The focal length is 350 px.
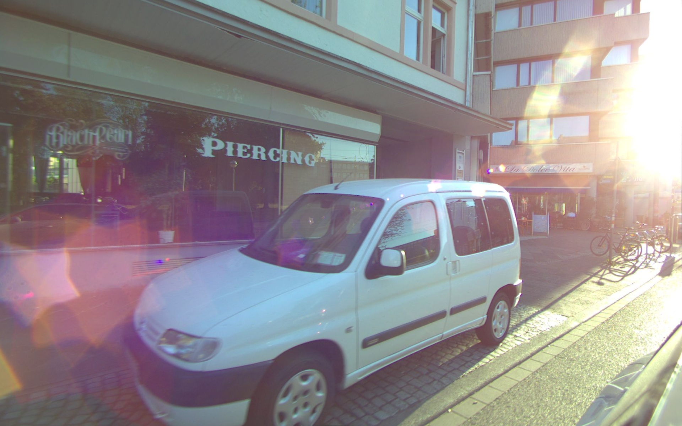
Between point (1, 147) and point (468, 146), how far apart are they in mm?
11092

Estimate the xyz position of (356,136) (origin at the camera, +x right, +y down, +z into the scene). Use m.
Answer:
(0.47, -1.64, 8.22)

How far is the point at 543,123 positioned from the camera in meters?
27.9

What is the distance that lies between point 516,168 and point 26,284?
25815mm

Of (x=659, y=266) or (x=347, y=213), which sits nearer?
(x=347, y=213)

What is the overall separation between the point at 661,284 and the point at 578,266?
175cm

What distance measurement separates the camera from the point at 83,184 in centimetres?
1397

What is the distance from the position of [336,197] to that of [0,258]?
4.47 metres

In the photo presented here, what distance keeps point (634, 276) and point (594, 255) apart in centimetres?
321

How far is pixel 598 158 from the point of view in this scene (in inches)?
881

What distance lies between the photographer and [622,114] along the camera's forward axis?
96.8ft

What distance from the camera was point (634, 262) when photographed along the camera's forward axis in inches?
402

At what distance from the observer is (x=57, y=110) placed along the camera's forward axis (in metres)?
9.57

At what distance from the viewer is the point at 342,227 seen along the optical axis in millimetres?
2746

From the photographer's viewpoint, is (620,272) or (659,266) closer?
(620,272)

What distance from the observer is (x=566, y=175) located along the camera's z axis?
23.3 metres

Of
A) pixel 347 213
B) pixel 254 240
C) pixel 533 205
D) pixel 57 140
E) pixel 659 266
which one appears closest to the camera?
pixel 347 213

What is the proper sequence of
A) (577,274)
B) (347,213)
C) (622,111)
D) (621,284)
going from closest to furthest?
1. (347,213)
2. (621,284)
3. (577,274)
4. (622,111)

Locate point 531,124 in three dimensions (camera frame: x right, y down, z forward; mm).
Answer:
(13553, -5652, 24443)

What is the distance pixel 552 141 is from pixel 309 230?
2554cm

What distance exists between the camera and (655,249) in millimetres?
13567

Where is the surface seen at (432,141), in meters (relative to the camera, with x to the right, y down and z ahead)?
(3.25, -2.20, 11.98)

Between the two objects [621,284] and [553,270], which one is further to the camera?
[553,270]
